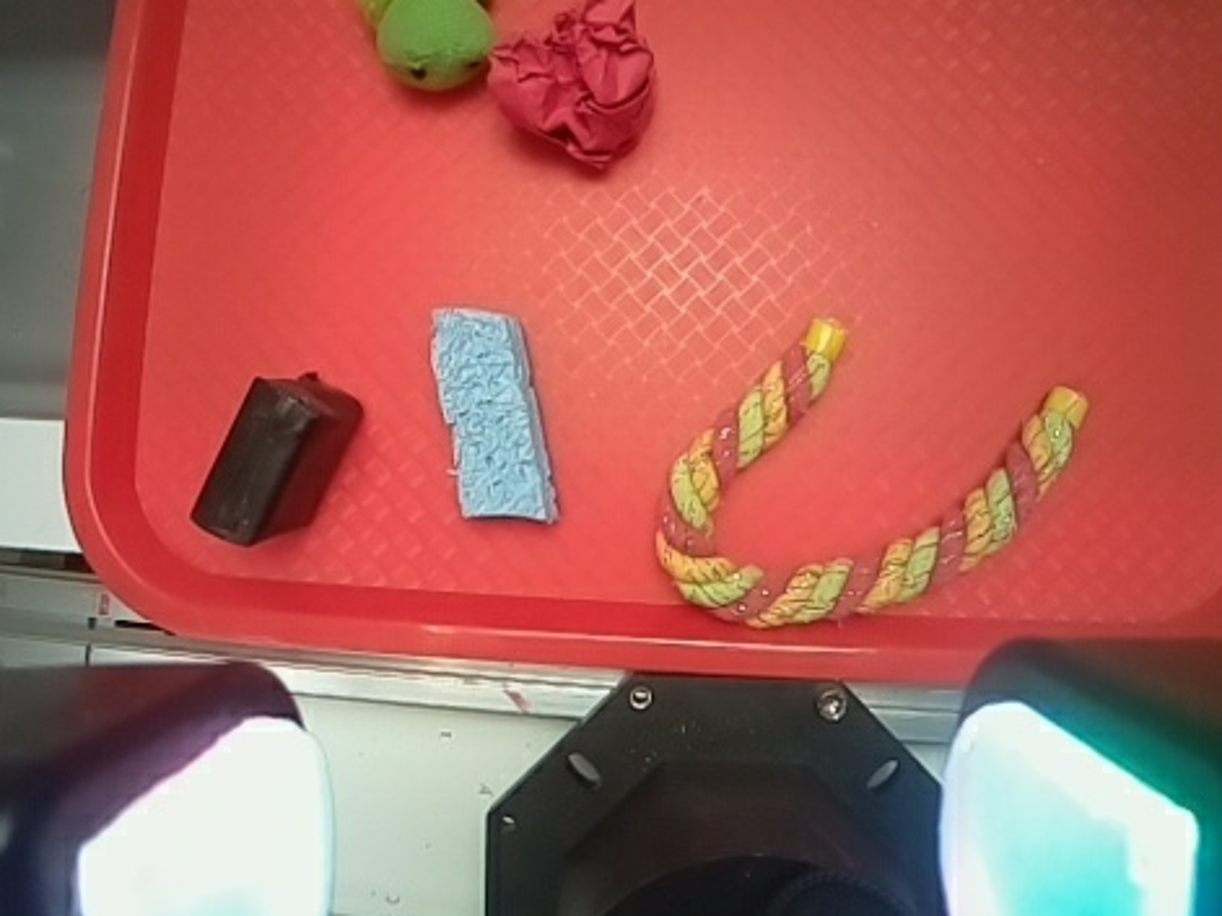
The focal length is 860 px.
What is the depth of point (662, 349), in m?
0.292
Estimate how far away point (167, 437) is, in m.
0.295
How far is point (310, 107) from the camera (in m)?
0.304
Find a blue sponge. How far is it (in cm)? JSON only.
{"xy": [491, 413], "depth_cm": 27.4}
